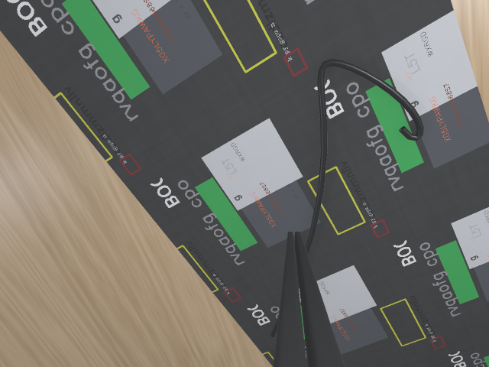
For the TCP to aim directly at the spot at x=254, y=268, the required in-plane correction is 3 centimeters left and 10 centimeters down.
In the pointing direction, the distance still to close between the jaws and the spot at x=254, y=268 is 10 centimeters.
